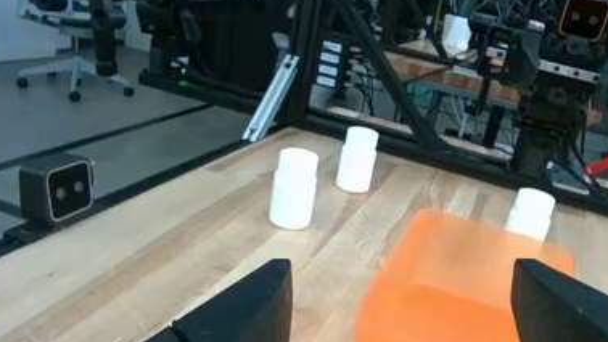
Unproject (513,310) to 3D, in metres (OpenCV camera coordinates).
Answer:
(0.042, 0.028, 0.099)

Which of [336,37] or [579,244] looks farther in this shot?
[336,37]

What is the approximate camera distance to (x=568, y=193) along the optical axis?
0.68m

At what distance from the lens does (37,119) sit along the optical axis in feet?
9.81

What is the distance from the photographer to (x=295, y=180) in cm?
49.4

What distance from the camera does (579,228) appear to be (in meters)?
0.61

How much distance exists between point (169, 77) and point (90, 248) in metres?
0.51

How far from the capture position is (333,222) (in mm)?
535

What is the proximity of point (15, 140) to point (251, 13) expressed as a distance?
6.863 feet

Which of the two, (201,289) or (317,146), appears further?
(317,146)

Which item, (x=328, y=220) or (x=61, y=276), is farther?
(x=328, y=220)

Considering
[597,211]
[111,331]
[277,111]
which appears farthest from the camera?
[277,111]

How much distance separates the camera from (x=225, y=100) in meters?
0.89

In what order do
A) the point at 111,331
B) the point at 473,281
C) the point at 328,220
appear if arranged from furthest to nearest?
the point at 328,220 > the point at 473,281 > the point at 111,331

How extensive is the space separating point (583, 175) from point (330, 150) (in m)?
0.36

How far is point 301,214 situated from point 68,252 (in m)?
0.20

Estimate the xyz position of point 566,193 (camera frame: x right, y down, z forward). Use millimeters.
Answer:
(362, 30, 678)

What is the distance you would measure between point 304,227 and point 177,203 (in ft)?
0.41

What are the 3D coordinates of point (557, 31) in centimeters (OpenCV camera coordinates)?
(26.4, -14.6, 52.2)

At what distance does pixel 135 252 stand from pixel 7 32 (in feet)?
13.03

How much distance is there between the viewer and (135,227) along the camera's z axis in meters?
0.47

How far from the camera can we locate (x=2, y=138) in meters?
2.68

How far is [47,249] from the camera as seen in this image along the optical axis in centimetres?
42.5
